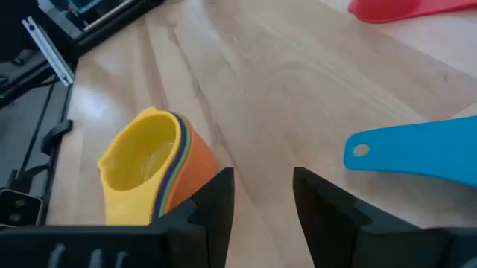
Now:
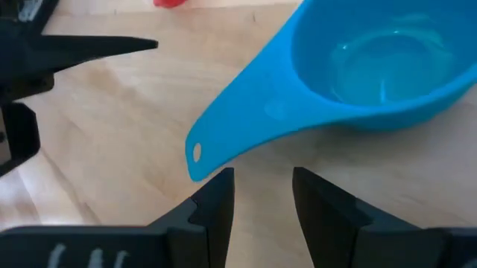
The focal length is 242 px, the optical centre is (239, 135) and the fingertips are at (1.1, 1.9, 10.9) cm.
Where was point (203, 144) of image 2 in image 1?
[373, 148]
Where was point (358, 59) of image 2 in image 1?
out of view
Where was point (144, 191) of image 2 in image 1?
[279, 147]
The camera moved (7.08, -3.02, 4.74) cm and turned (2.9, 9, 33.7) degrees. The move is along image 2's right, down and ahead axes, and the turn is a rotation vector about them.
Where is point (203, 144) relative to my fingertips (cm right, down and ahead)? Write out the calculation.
In image 1: (373, 148)
Lens distortion: small
Without the rotation = (373, 148) rotated by (-2.9, -9, -33.7) degrees = (318, 98)
Shift in x = 318 - 203 = 115 px
Pixels from centre = 318 - 239 = 79 px
Depth = (focal length * move right - pixels from centre * move ahead) / shift = (242 * 7.08 - 79 * 4.74) / 115 = (1713.36 - 374.46) / 115 = 1338.9 / 115 = 11.6 cm
Right of the camera = (x - centre x) * depth / focal length = (203 - 239) * 11.6 / 242 = -1.7 cm
Down from the camera = (y - centre y) * depth / focal length = (144 - 135) * 11.6 / 242 = 0.4 cm
Offset = (right, down, depth) - fingertips = (-1.7, 0.4, 11.6) - (1.1, 1.9, 10.9) = (-2.8, -1.5, 0.7) cm
Between the fingers? maybe
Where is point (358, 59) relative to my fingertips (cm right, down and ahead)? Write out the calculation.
In image 1: out of view, so can't triangulate
Depth ≈ 10.2 cm
Right of the camera = (x - centre x) * depth / focal length = (358 - 239) * 10.2 / 242 = 5.0 cm
Down from the camera = (y - centre y) * depth / focal length = (59 - 135) * 10.2 / 242 = -3.2 cm
Offset = (right, down, depth) - fingertips = (5.0, -3.2, 10.2) - (1.1, 1.9, 10.9) = (3.9, -5.1, -0.7) cm
Between the fingers? no
